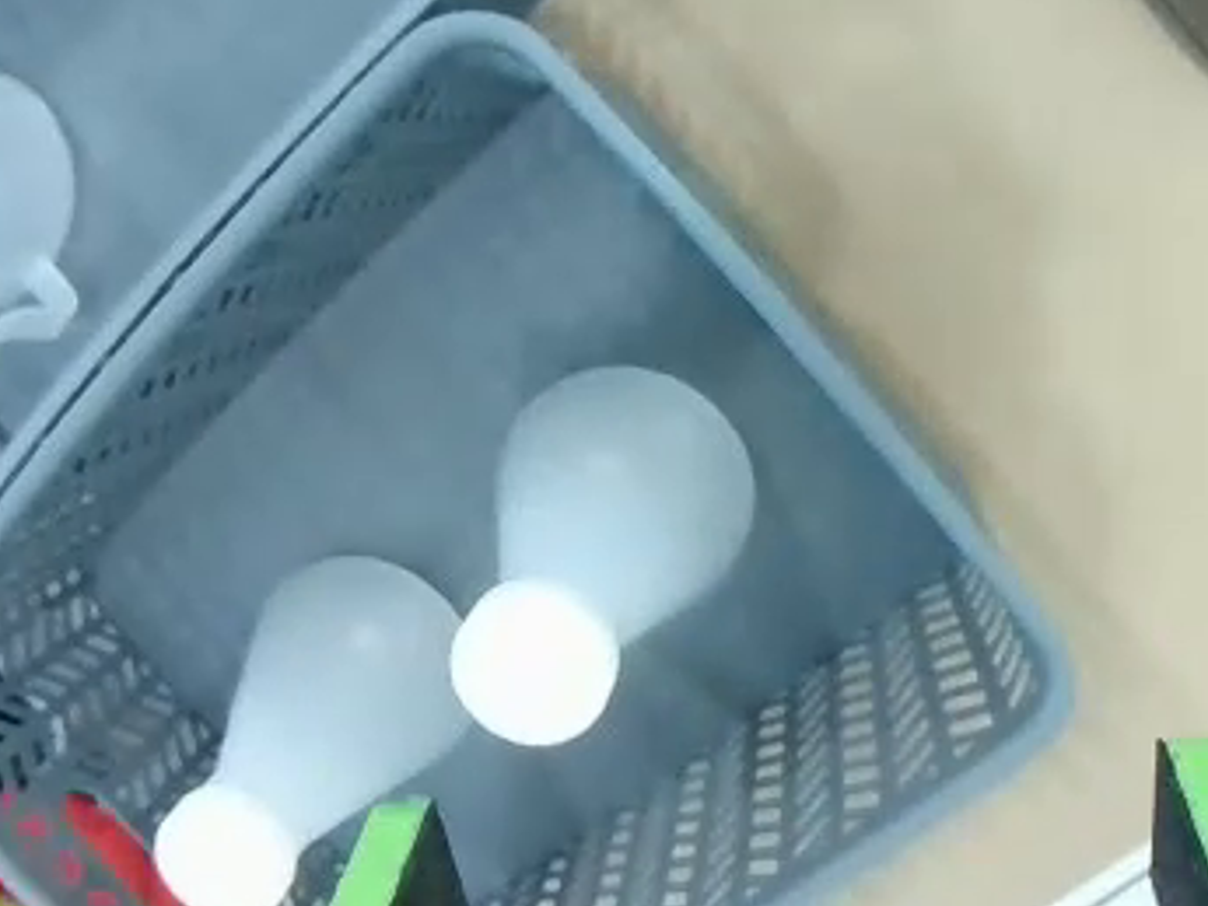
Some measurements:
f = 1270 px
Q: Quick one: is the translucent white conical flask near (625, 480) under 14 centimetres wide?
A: Yes
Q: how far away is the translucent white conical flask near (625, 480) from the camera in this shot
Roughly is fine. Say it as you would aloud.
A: Thirty-six centimetres
